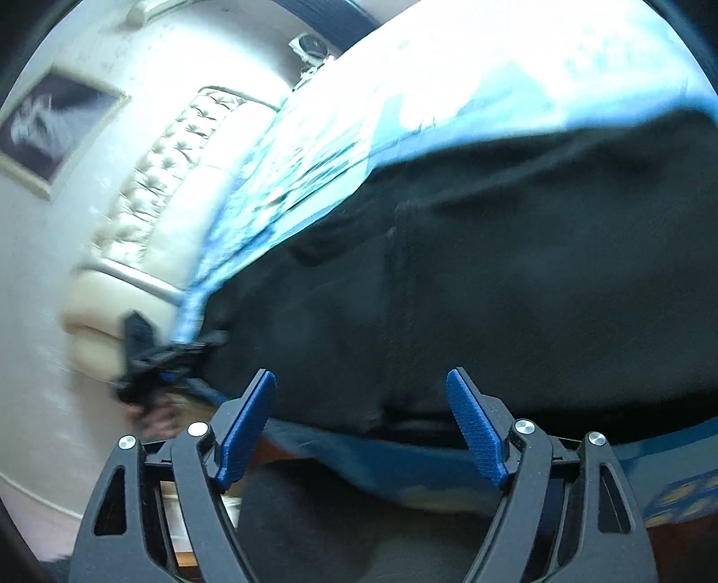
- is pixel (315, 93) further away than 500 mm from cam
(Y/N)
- Y
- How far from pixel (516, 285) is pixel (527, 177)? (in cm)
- Looks like 7.8 cm.
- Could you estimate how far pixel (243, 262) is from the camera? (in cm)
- 52.7 cm, roughly.
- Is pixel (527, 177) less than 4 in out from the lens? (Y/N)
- N
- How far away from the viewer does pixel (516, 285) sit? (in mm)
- About 135 mm from the camera.
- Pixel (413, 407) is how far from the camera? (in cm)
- I'd estimate 14.9 cm.
